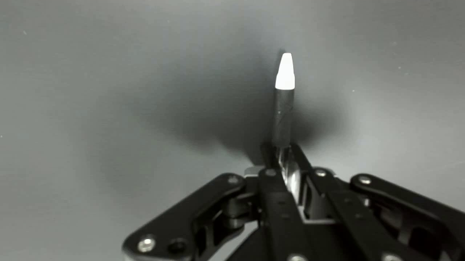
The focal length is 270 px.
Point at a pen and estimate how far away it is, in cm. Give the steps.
Location: (283, 116)
Edge pixels: (273, 116), (292, 117)
Size in the image = sqrt((292 - 273)**2 + (117 - 116)**2) = 19 px
True size ~ 1.1 cm
Depth = focal length * true size / size in the image = 270 * 1.1 / 19 = 15.6 cm
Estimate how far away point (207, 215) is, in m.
0.098
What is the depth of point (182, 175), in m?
0.177
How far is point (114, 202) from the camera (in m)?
0.183
